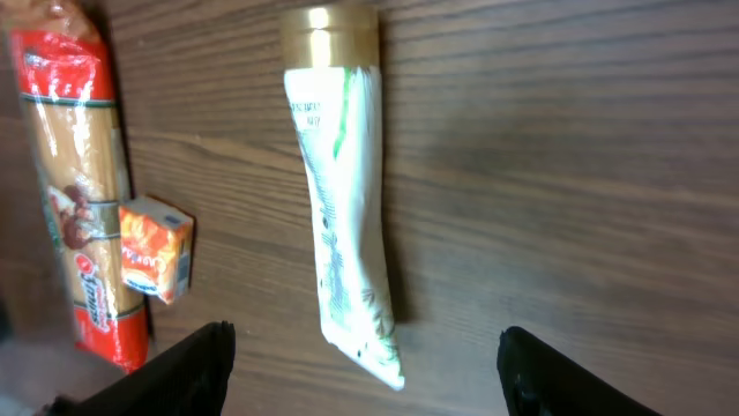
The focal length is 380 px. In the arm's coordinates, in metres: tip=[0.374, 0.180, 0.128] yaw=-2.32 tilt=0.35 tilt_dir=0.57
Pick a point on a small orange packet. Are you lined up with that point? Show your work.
Small orange packet: at (155, 224)
Where the gripper would land: (445, 193)
Offset right in the image: about -0.202 m
Offset up in the image: about -0.041 m
Image right, in the arm's axes = (cos(yaw), sin(yaw)) = (cos(-2.32), sin(-2.32)) = (-0.681, -0.732)
Image up, in the arm's axes = (-sin(yaw), cos(yaw)) = (0.732, -0.681)
Move = offset right * image right + offset up * image up = -0.202 * (-0.681, -0.732) + (-0.041) * (0.732, -0.681) = (0.108, 0.176) m
Target = tip + move = (0.374, 0.180) + (0.108, 0.176) = (0.482, 0.356) m
Length of the move = sqrt(0.108^2 + 0.176^2) = 0.206 m
Lined up (within 0.02 m)? 0.206 >= 0.02, so no
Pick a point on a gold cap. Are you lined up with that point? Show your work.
Gold cap: at (329, 32)
Where the gripper would land: (445, 193)
Offset right in the image: about -0.049 m
Offset up in the image: about 0.081 m
Image right, in the arm's axes = (cos(yaw), sin(yaw)) = (cos(-2.32), sin(-2.32)) = (-0.681, -0.732)
Image up, in the arm's axes = (-sin(yaw), cos(yaw)) = (0.732, -0.681)
Move = offset right * image right + offset up * image up = -0.049 * (-0.681, -0.732) + 0.081 * (0.732, -0.681) = (0.093, -0.019) m
Target = tip + move = (0.374, 0.180) + (0.093, -0.019) = (0.467, 0.161) m
Length of the move = sqrt(0.093^2 + (-0.019)^2) = 0.095 m
Lined up (within 0.02 m)? 0.095 >= 0.02, so no
